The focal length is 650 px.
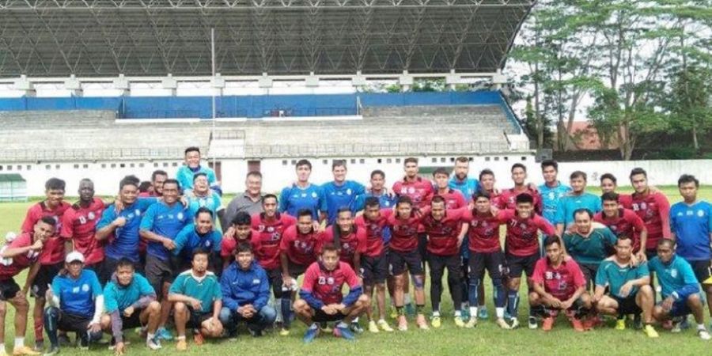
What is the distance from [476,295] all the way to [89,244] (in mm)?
4345

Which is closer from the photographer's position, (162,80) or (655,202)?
(655,202)

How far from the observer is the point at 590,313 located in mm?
7059

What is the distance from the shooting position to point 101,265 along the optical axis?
23.4 feet

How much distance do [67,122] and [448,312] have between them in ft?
138

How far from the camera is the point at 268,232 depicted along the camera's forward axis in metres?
7.32

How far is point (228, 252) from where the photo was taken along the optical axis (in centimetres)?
715

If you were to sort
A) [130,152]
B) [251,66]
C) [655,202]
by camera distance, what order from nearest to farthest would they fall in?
[655,202]
[130,152]
[251,66]

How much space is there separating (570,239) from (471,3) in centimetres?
3588

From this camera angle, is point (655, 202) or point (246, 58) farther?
point (246, 58)

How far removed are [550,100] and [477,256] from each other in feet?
139

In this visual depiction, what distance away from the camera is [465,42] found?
4500cm

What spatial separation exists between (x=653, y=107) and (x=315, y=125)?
74.0 feet

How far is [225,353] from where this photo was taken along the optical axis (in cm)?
623

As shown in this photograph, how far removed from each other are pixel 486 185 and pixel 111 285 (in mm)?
4472

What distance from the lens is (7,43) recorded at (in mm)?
43688

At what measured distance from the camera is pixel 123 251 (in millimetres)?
7156

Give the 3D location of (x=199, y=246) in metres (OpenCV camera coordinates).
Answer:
(-1.73, 0.76, 7.18)

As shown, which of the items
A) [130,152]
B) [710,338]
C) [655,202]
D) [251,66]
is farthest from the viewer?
[251,66]

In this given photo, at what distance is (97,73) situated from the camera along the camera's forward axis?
46469 mm

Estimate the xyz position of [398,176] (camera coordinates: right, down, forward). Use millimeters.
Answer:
(2574, -120, 39312)

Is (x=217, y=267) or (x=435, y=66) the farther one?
(x=435, y=66)

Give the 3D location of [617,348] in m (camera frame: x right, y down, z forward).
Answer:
(2.50, 1.63, 6.18)
